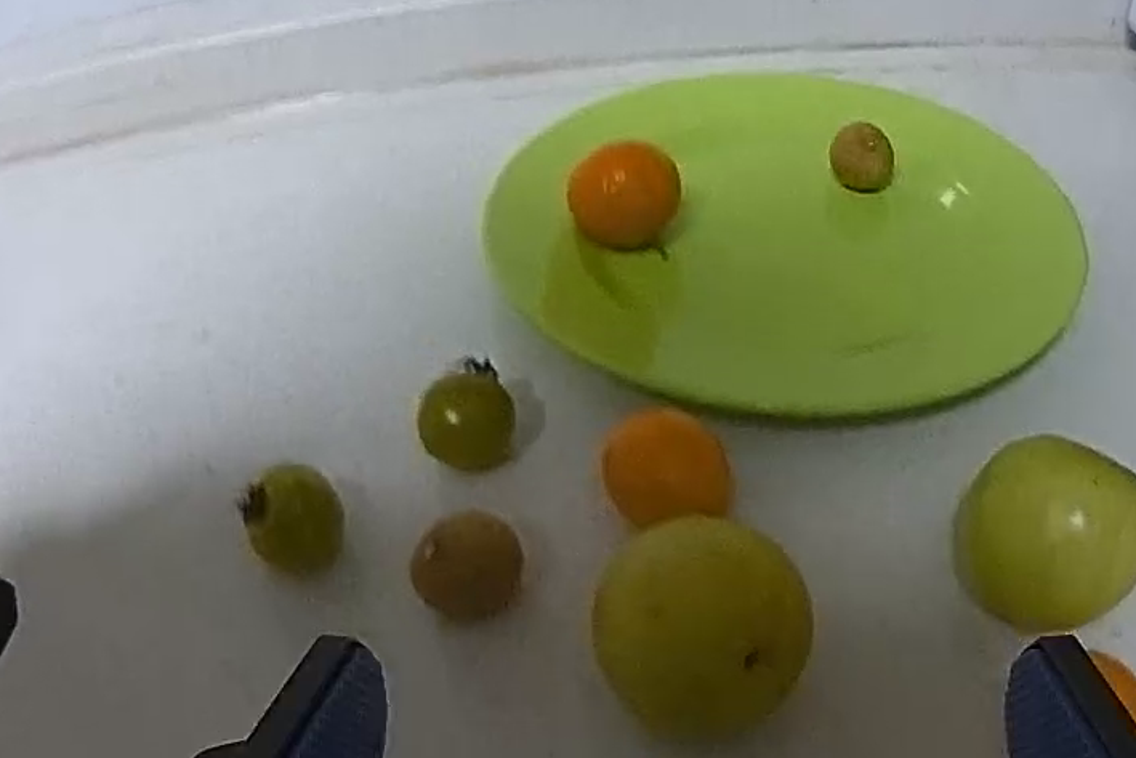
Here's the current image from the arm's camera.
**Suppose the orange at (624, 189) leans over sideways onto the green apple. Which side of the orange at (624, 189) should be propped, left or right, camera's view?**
Right

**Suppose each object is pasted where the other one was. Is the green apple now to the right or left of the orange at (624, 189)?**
Left

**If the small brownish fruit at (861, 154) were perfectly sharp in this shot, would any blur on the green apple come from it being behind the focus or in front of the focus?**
In front of the focus

